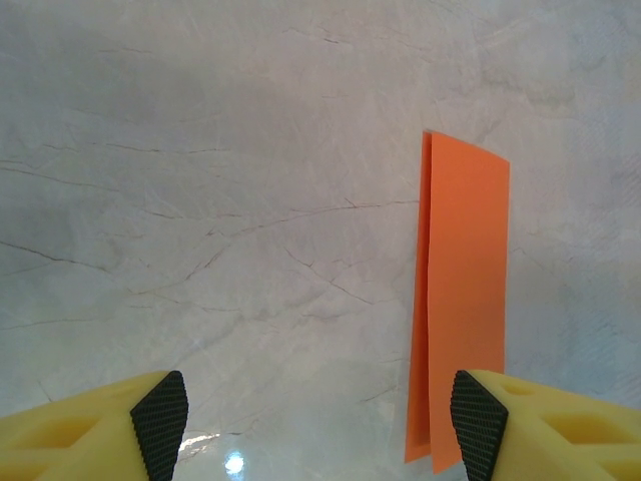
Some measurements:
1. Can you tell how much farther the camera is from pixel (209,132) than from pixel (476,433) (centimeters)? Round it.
7
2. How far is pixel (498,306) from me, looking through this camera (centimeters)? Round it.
28
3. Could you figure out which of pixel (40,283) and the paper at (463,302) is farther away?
paper at (463,302)
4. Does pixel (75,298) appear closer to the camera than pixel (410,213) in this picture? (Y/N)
Y
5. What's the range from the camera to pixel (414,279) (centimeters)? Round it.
22
